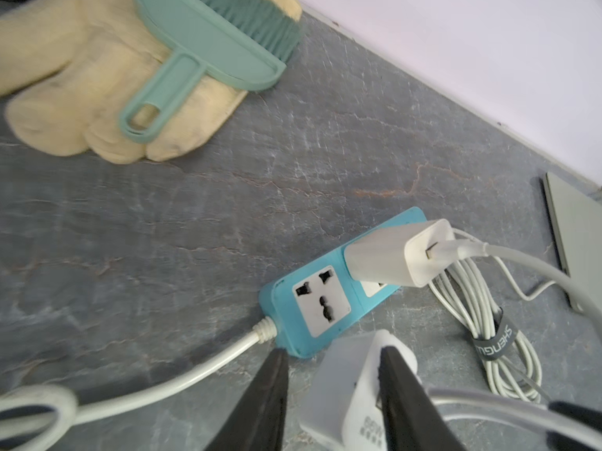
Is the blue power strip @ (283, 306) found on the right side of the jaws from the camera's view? No
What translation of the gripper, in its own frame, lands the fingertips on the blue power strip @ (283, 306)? Left: 2.7 centimeters, down: 3.5 centimeters and forward: 6.0 centimeters
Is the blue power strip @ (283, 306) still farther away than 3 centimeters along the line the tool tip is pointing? Yes
